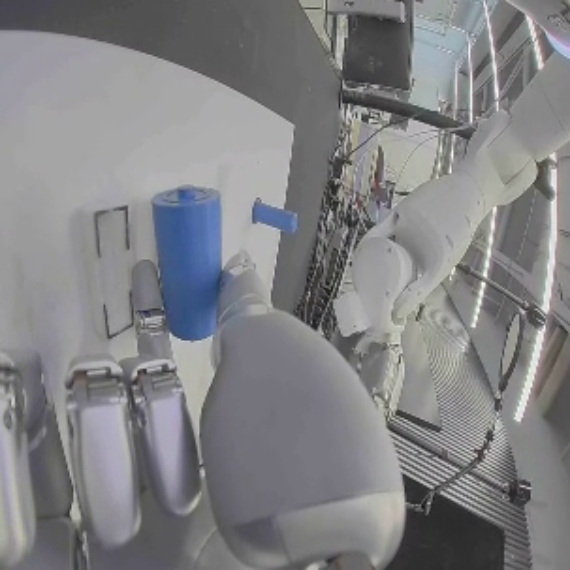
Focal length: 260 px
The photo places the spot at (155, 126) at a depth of 4.9 in.
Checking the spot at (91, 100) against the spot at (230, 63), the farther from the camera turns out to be the spot at (230, 63).
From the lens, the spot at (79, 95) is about 3.1 in away.
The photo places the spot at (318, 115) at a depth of 16.7 in.
